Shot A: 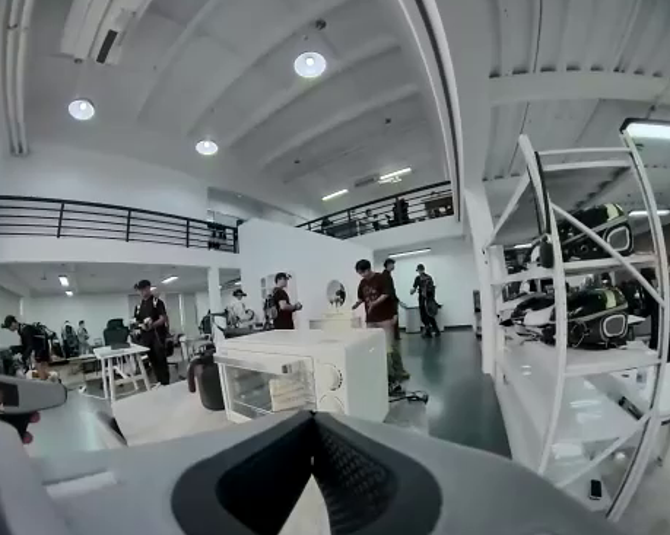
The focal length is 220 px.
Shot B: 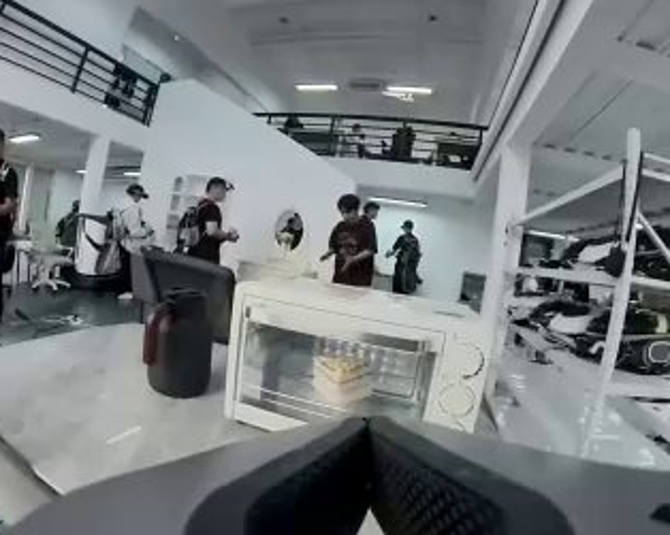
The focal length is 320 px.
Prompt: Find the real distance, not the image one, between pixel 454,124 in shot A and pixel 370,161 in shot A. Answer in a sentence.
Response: It comes to 5.00 m.

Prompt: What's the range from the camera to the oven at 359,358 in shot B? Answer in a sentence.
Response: It's roughly 0.56 m from the lens.

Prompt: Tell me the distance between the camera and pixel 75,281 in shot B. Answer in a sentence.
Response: The camera is 3.73 m from pixel 75,281 in shot B.

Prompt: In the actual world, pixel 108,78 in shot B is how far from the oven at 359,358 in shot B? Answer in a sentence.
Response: I'd say 6.18 m.

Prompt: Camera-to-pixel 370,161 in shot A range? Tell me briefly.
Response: About 6.47 m.

